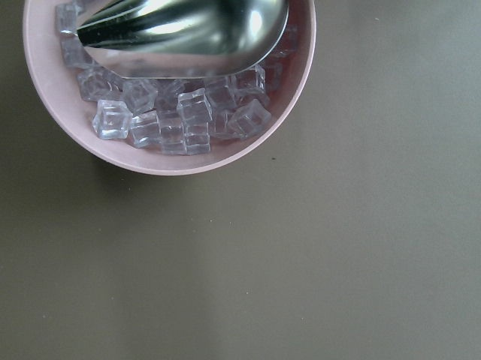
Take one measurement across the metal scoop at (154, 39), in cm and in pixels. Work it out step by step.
True span ≈ 14.0 cm
Opposite edges: (80, 39), (278, 39)
Apparent span = 278 - 80 = 198 px
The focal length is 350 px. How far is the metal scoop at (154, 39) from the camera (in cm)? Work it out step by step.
Distance = focal length · true span / apparent span = 350 · 14.0 / 198 = 24.7 cm
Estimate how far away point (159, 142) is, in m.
0.281
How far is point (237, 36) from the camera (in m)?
0.231
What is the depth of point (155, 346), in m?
0.342
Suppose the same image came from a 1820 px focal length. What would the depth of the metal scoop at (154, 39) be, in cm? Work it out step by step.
Distance = focal length · true span / apparent span = 1820 · 14.0 / 198 = 128.7 cm
